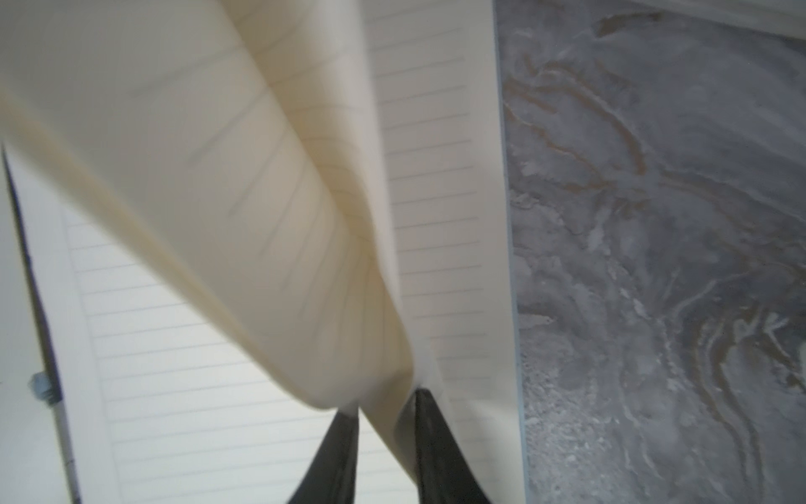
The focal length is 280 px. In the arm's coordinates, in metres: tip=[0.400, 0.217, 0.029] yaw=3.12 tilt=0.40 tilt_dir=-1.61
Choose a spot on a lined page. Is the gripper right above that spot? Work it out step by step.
Lined page: pixel (429, 39)
Spot straight below the gripper: (392, 378)
Error right in the picture ≈ 0.012 m
Error up in the picture ≈ 0.121 m
Picture right, in the arm's axes = (cos(yaw), sin(yaw)) = (cos(3.12), sin(3.12)) = (-1.000, 0.022)
Picture up, in the arm's axes = (-sin(yaw), cos(yaw)) = (-0.022, -1.000)
Move = error right × picture right + error up × picture up = 0.012 × (-1.000, 0.022) + 0.121 × (-0.022, -1.000) = (-0.015, -0.121) m
Goal = tip + move = (0.400, 0.217) + (-0.015, -0.121) = (0.385, 0.096) m
Length of the move = √((-0.015)² + (-0.121)²) = 0.122 m
Lined up (within 0.02 m)? 0.122 ≥ 0.02, so no
